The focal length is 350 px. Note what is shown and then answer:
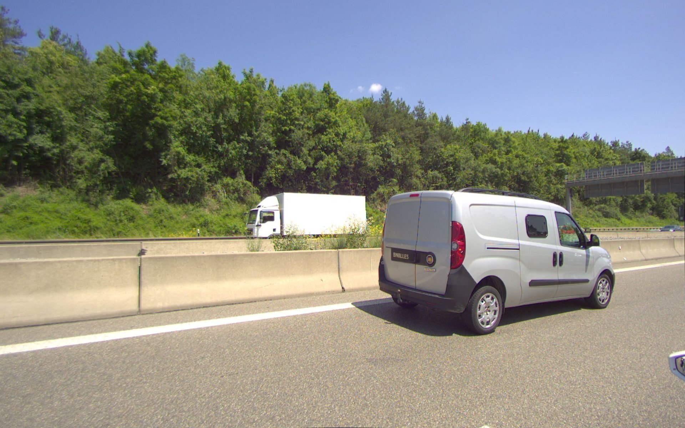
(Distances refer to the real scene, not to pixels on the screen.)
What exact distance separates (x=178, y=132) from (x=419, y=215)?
36.2 meters

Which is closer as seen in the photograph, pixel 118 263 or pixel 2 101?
pixel 118 263

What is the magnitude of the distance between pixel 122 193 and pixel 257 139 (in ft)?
42.8

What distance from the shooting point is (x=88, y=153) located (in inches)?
1057

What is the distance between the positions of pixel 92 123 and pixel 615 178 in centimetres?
6004

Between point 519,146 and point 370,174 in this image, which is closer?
point 370,174

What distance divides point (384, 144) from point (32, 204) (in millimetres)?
33786

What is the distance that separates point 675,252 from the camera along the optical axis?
15.9 metres

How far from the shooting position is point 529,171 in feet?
189

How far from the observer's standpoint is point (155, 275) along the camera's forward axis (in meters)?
5.45

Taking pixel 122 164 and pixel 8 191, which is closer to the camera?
pixel 8 191

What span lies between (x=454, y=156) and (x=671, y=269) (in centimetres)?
4145

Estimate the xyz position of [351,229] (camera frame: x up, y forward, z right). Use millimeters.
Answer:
(-304, 8578, 167)

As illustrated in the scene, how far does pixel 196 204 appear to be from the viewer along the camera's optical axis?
32.6m

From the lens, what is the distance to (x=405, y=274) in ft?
16.2

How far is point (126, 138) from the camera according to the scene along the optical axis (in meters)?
32.8

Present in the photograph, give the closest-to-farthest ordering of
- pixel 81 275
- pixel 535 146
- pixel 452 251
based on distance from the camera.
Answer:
pixel 452 251
pixel 81 275
pixel 535 146

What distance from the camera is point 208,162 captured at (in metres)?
33.9

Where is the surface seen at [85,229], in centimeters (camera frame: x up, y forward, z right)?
(-92, 2525, -1864)

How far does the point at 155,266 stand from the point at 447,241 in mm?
4435

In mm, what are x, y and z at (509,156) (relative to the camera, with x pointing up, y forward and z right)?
(9293, 56350, 26308)

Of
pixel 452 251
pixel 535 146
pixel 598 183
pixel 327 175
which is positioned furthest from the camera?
pixel 535 146

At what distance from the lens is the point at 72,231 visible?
990 inches
